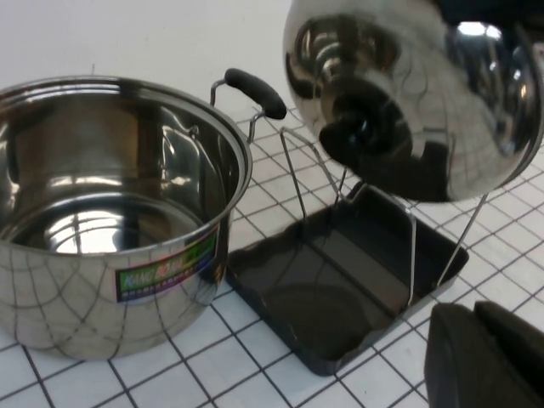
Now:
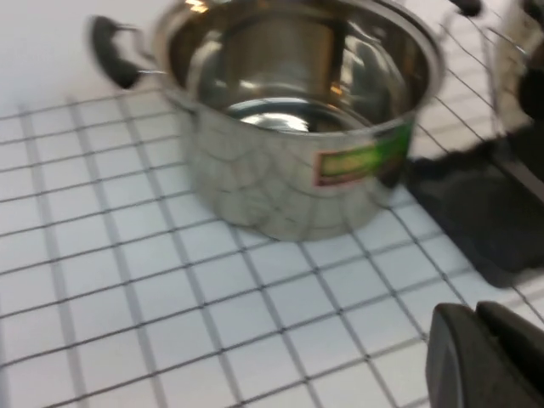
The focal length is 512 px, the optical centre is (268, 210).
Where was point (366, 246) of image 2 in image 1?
[184, 352]
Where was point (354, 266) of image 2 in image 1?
[170, 376]
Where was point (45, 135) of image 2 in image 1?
out of view
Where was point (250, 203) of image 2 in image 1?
[44, 327]
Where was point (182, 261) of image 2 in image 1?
out of view
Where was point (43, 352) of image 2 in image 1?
out of view
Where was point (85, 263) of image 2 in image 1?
out of view
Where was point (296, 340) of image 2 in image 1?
out of view
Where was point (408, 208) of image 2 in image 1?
[226, 299]
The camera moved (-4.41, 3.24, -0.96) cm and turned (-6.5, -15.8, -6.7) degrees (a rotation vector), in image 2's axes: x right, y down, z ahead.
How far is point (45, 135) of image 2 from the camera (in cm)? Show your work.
Match in image 1: out of view, so can't triangulate
Depth: about 53.3 cm
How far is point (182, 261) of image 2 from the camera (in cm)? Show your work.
Match in image 1: out of view, so can't triangulate
Depth: about 43.2 cm
